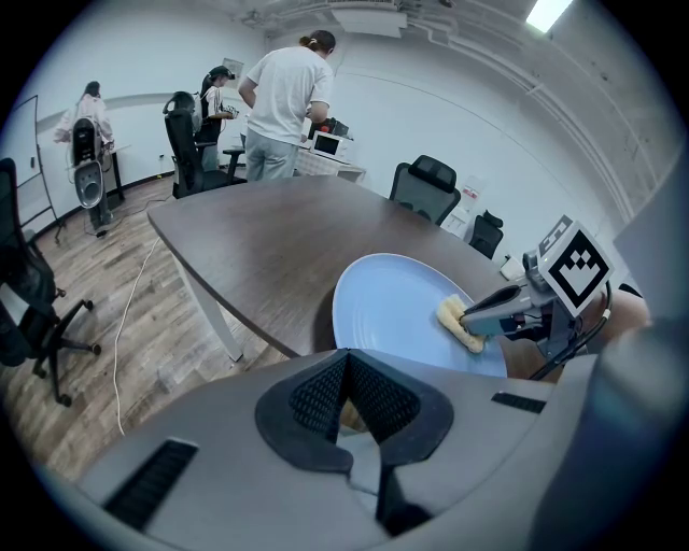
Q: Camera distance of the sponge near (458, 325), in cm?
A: 19.0 cm
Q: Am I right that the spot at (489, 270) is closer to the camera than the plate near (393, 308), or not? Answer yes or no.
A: no
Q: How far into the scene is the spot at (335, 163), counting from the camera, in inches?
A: 63.5 in
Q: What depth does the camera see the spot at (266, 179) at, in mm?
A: 978 mm
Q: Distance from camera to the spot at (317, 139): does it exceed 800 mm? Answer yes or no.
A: yes
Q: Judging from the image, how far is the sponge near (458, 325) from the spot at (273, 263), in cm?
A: 26.3 cm
